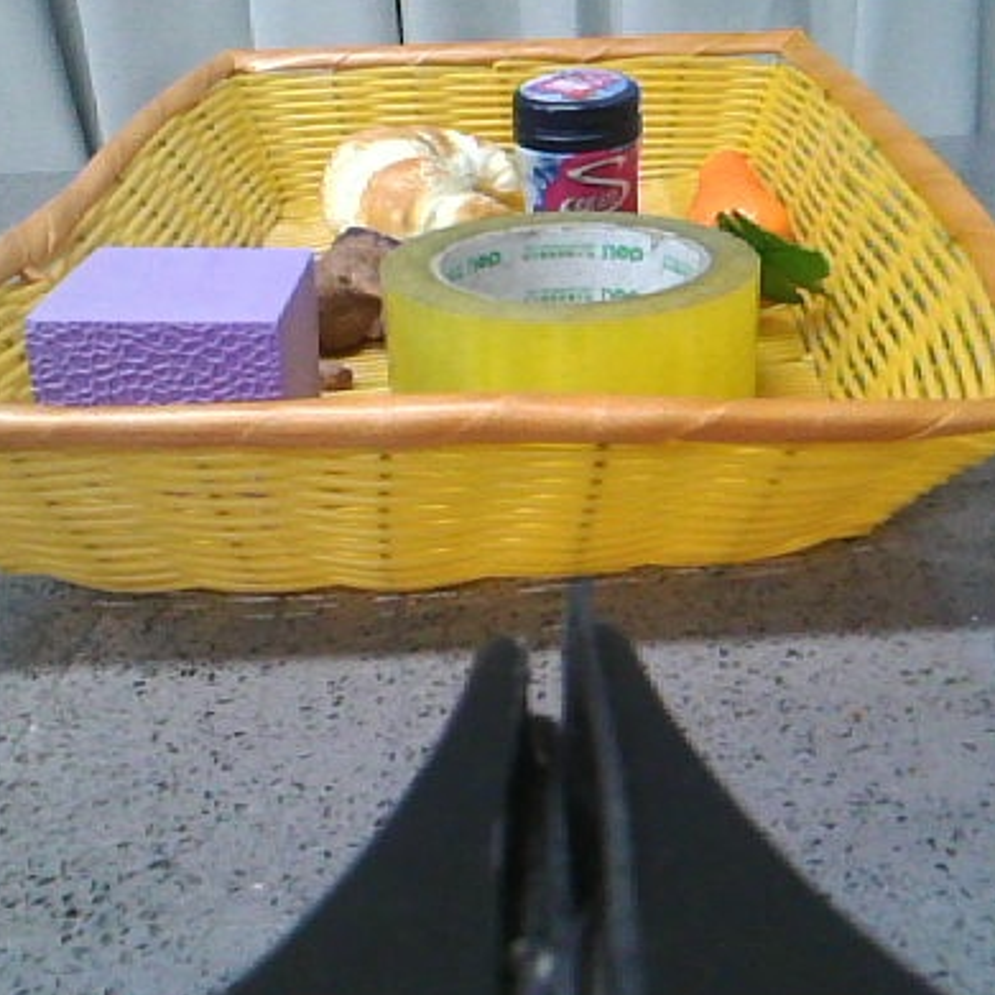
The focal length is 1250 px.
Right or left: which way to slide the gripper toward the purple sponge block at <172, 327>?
left
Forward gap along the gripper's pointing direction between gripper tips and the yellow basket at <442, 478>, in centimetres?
14.6 cm
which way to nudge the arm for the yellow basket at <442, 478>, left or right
left
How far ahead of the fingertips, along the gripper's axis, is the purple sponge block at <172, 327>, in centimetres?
18.6 cm
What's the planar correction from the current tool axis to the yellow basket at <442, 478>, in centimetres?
2.3 cm left, then 4.2 cm down
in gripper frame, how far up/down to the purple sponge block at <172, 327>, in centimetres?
2.1 cm down
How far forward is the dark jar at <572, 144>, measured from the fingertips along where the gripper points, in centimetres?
35.4 cm
